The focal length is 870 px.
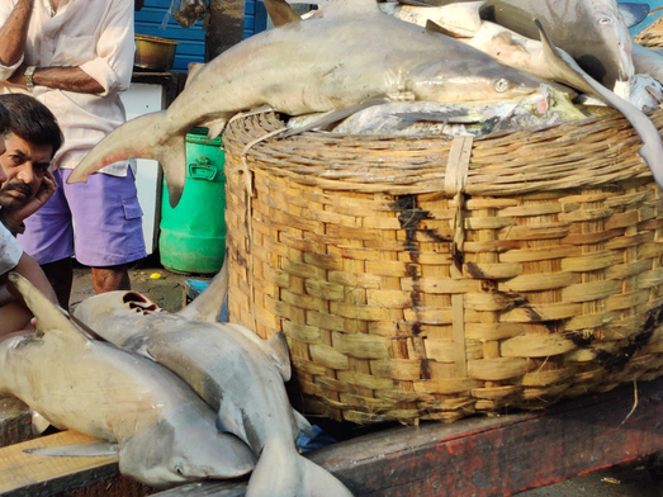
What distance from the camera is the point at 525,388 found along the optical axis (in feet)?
5.34

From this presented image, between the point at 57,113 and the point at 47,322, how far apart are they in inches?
110

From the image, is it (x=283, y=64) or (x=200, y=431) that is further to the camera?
(x=283, y=64)

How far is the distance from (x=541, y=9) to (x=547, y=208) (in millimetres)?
692

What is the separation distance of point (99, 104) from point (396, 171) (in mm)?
3313

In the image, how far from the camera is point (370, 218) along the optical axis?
1539 millimetres

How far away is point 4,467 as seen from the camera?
68.9 inches

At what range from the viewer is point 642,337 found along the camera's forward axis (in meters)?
1.64

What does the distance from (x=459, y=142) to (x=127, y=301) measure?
1.01 m

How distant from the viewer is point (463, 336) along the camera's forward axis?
1.55m

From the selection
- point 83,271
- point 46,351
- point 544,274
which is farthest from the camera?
point 83,271

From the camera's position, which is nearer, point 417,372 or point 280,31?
point 417,372

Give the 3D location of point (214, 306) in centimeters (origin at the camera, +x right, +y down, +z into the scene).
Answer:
(-27, 14, 205)

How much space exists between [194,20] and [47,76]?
2.72 metres

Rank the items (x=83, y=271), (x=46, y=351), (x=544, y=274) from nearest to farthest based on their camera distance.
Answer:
(x=544, y=274)
(x=46, y=351)
(x=83, y=271)

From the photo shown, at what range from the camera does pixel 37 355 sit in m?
1.86

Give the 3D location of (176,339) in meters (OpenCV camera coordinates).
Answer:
(-0.32, 0.19, 1.81)

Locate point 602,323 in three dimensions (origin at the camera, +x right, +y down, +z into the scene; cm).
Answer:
(49, 14, 157)

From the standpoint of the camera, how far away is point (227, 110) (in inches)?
82.3

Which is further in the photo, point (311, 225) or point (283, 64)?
point (283, 64)

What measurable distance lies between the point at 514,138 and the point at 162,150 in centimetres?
102

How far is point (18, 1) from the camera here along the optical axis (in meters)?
4.32

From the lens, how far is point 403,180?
4.92 ft
